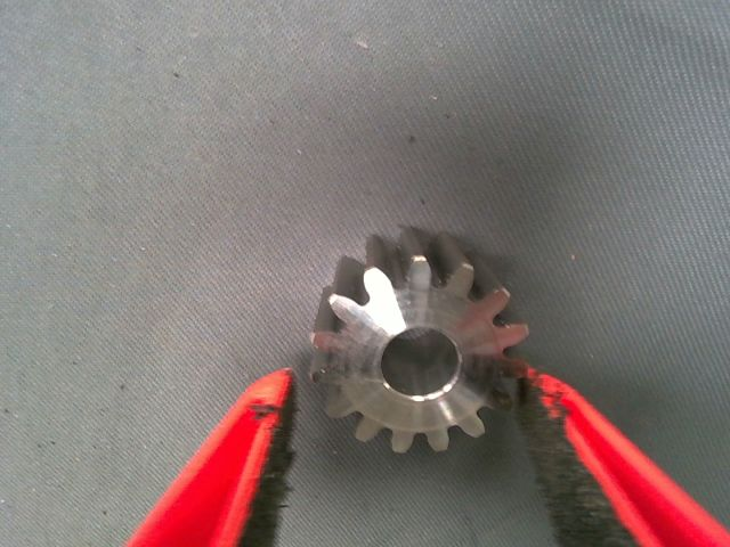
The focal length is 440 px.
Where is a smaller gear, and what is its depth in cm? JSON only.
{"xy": [416, 348], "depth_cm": 9.1}
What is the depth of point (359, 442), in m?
0.12
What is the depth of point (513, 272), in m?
0.10
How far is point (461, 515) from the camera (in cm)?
12.7
